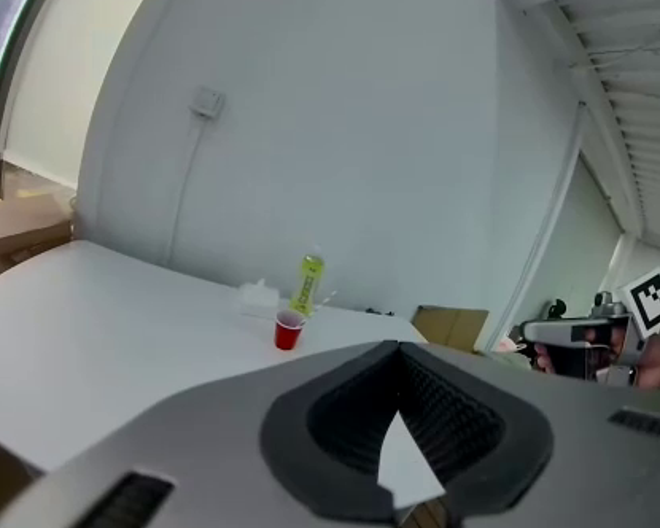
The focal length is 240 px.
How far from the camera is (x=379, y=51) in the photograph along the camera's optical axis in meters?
0.612

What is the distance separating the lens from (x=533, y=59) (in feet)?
2.281

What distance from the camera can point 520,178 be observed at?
98.4cm

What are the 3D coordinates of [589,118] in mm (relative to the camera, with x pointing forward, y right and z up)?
(931, 1927, 1101)

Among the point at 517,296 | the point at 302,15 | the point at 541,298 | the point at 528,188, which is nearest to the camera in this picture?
the point at 302,15

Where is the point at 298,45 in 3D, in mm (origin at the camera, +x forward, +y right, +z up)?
(566, -137, 641)

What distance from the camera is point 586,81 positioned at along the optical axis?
68.4cm

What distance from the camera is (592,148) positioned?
117.0 cm

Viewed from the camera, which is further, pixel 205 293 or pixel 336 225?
pixel 336 225

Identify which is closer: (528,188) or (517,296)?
(528,188)

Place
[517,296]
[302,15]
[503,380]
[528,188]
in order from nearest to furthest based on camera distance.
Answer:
1. [503,380]
2. [302,15]
3. [528,188]
4. [517,296]

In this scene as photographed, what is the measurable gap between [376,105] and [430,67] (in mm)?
289

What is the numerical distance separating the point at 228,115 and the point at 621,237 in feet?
19.110

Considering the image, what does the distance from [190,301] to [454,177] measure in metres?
1.025

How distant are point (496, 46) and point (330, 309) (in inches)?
53.35

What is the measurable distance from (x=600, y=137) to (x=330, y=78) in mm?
2357

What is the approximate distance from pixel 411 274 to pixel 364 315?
0.335 metres

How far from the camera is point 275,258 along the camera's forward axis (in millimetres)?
831

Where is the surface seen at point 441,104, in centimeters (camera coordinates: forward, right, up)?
(73.1, 40.3, 62.1)

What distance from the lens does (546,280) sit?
178.0 centimetres

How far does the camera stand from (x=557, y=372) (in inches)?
8.04

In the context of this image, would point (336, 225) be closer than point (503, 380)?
No

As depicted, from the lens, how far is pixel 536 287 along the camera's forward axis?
1.753 m
